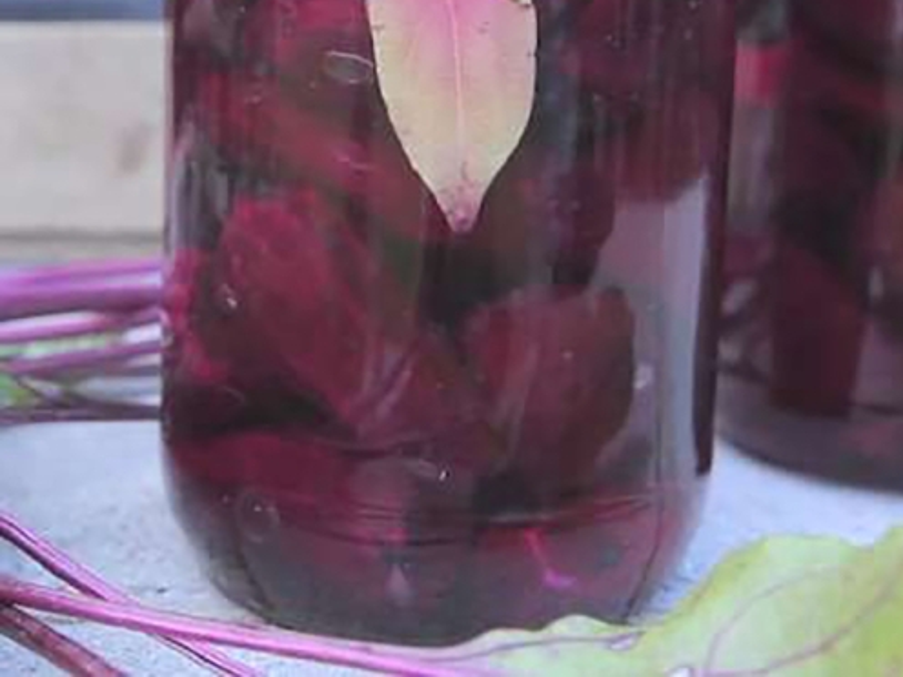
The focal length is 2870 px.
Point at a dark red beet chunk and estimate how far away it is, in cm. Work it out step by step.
Position in the image: (319, 153)
Edge pixels: (202, 93), (445, 224)
Apparent span = √((445 − 202)² + (224 − 93)²) = 276 px
Actual span ≈ 4.6 cm
Distance = focal length × actual span / apparent span = 2870 × 4.6 / 276 = 47.8 cm
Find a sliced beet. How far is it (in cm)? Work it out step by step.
Position in the image: (556, 379)
Edge pixels: (554, 292), (556, 490)
Apparent span = √((556 − 554)² + (490 − 292)²) = 198 px
Actual span ≈ 3.4 cm
Distance = focal length × actual span / apparent span = 2870 × 3.4 / 198 = 49.3 cm
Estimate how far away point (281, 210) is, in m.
0.49
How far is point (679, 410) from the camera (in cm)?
50.9
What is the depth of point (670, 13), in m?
0.49
